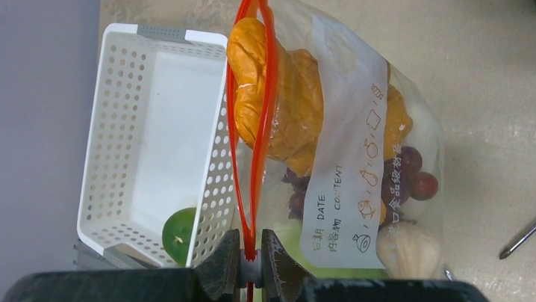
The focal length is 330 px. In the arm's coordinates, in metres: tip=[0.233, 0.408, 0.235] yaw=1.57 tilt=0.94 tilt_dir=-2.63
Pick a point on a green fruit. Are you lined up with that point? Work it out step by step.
Green fruit: pixel (179, 225)
Spot straight below the gripper: (372, 202)
Error right in the image ~ -0.212 m
Error up in the image ~ -0.033 m
Image right, in the arm's axes = (cos(yaw), sin(yaw)) = (cos(1.57), sin(1.57)) = (0.001, 1.000)
Image up, in the arm's axes = (-sin(yaw), cos(yaw)) = (-1.000, 0.001)
Move = error right * image right + error up * image up = -0.212 * (0.001, 1.000) + (-0.033) * (-1.000, 0.001) = (0.033, -0.212) m
Target = tip + move = (0.233, 0.408) + (0.033, -0.212) = (0.266, 0.196) m
Length of the move = sqrt(0.033**2 + (-0.212)**2) = 0.215 m
Lined up (within 0.02 m)? 0.215 >= 0.02, so no
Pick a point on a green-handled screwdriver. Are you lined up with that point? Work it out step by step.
Green-handled screwdriver: pixel (535, 225)
Spot straight below the gripper: (372, 202)
Error right in the image ~ 0.129 m
Error up in the image ~ -0.014 m
Image right, in the arm's axes = (cos(yaw), sin(yaw)) = (cos(1.57), sin(1.57)) = (0.001, 1.000)
Image up, in the arm's axes = (-sin(yaw), cos(yaw)) = (-1.000, 0.001)
Move = error right * image right + error up * image up = 0.129 * (0.001, 1.000) + (-0.014) * (-1.000, 0.001) = (0.014, 0.129) m
Target = tip + move = (0.233, 0.408) + (0.014, 0.129) = (0.247, 0.537) m
Length of the move = sqrt(0.014**2 + 0.129**2) = 0.130 m
Lined up (within 0.02 m)? 0.130 >= 0.02, so no
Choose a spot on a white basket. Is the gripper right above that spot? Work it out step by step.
White basket: pixel (157, 171)
Spot straight below the gripper: (372, 202)
Error right in the image ~ -0.310 m
Error up in the image ~ 0.032 m
Image right, in the arm's axes = (cos(yaw), sin(yaw)) = (cos(1.57), sin(1.57)) = (0.001, 1.000)
Image up, in the arm's axes = (-sin(yaw), cos(yaw)) = (-1.000, 0.001)
Move = error right * image right + error up * image up = -0.310 * (0.001, 1.000) + 0.032 * (-1.000, 0.001) = (-0.032, -0.310) m
Target = tip + move = (0.233, 0.408) + (-0.032, -0.310) = (0.201, 0.098) m
Length of the move = sqrt((-0.032)**2 + (-0.310)**2) = 0.312 m
Lined up (within 0.02 m)? 0.312 >= 0.02, so no
